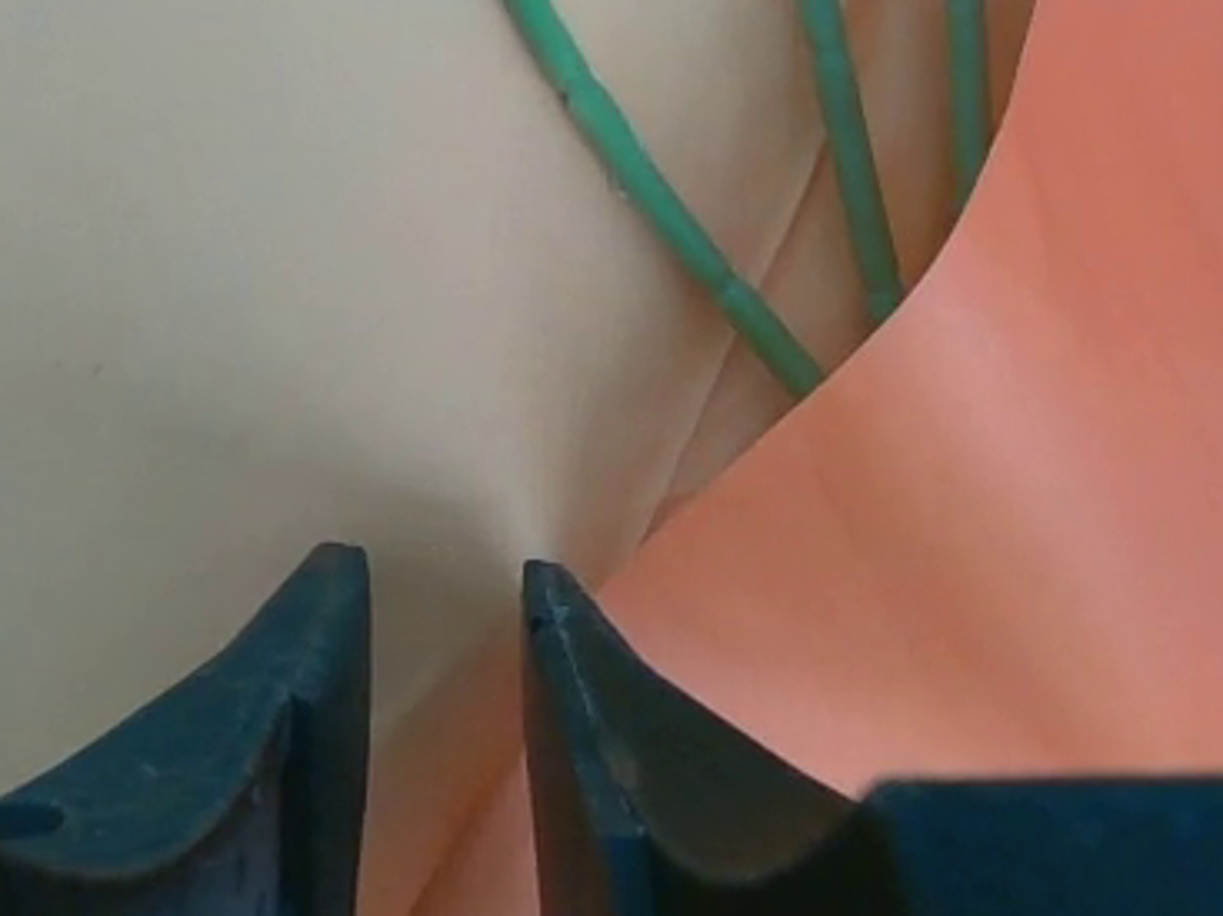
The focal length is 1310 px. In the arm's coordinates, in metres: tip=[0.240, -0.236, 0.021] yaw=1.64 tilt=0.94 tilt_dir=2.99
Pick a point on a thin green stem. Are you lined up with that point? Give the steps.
Thin green stem: at (764, 331)
Spot straight below the gripper: (417, 572)
Gap right in the image ≈ 0.044 m
Gap up in the image ≈ 0.030 m
Image right, in the arm's axes = (cos(yaw), sin(yaw)) = (cos(1.64), sin(1.64)) = (-0.069, 0.998)
Image up, in the arm's axes = (-sin(yaw), cos(yaw)) = (-0.998, -0.069)
Move = gap right × image right + gap up × image up = 0.044 × (-0.069, 0.998) + 0.030 × (-0.998, -0.069) = (-0.033, 0.042) m
Target = tip + move = (0.240, -0.236) + (-0.033, 0.042) = (0.207, -0.194) m
Distance to move = √((-0.033)² + 0.042²) = 0.053 m
Lined up (within 0.02 m)? 0.053 ≥ 0.02, so no
